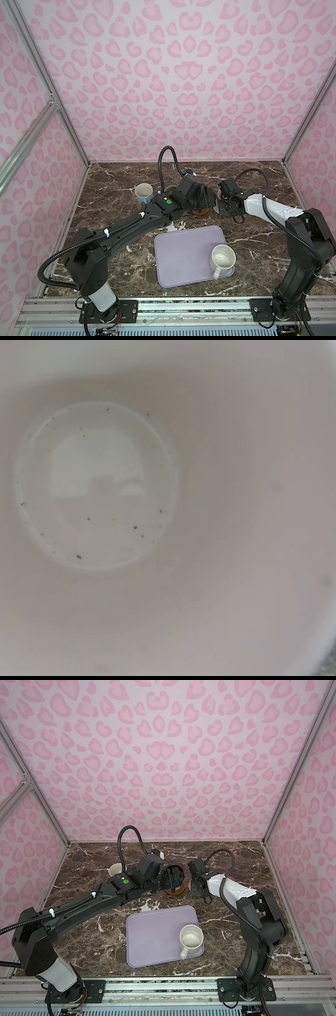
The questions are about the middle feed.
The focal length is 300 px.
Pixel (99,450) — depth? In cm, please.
I'd say 12.1 cm.
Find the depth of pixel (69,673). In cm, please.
Around 6.4 cm.
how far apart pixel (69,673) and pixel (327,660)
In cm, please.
Approximately 15.1 cm.
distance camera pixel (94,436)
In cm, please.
I'd say 12.0 cm.
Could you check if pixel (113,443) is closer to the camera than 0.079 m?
no
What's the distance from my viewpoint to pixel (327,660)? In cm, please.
That's 17.7 cm.
